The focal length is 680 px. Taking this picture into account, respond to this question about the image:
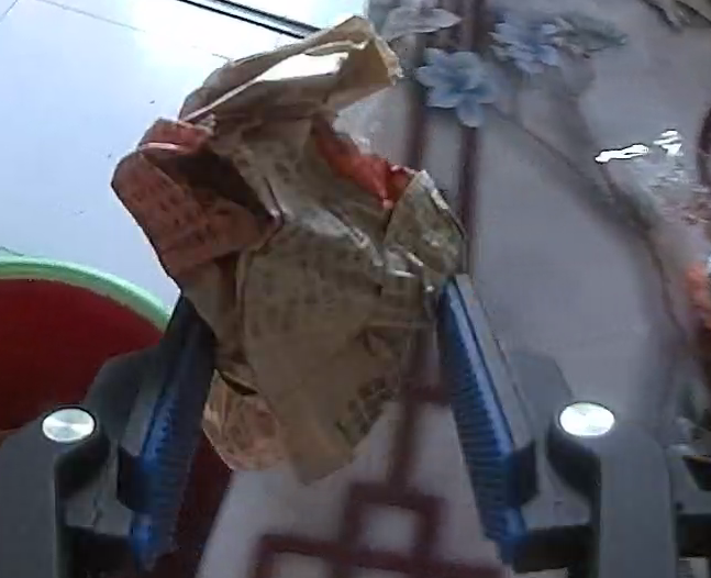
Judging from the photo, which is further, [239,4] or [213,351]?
[239,4]

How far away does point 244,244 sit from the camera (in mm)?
102

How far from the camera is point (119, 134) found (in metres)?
1.192

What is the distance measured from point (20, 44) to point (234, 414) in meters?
1.366

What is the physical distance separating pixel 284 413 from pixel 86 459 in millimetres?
42

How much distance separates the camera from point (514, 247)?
0.363 metres

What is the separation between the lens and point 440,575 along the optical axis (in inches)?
10.54

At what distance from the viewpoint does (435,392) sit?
30.7 cm

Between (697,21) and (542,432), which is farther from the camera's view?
(697,21)

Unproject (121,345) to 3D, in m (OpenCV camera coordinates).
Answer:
(-0.131, 0.036, 0.369)

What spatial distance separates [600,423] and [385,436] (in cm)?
21.4

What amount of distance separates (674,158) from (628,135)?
4.5cm

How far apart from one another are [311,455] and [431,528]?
17.3 cm

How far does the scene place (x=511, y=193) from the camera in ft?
1.251

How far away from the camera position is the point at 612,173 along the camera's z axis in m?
0.419

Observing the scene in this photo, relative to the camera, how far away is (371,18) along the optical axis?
46.2 cm

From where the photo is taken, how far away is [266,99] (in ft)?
0.349

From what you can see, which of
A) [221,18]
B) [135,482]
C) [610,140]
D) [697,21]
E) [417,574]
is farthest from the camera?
[221,18]

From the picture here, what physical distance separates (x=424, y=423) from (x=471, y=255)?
0.322 ft

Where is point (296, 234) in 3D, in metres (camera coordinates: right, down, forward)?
(-0.009, -0.008, 0.103)

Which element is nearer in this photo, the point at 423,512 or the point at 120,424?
the point at 120,424

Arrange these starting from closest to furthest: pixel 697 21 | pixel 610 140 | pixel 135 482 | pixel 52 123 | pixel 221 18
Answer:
1. pixel 135 482
2. pixel 610 140
3. pixel 697 21
4. pixel 52 123
5. pixel 221 18

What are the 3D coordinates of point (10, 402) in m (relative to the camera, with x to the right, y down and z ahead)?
(-0.222, 0.086, 0.402)
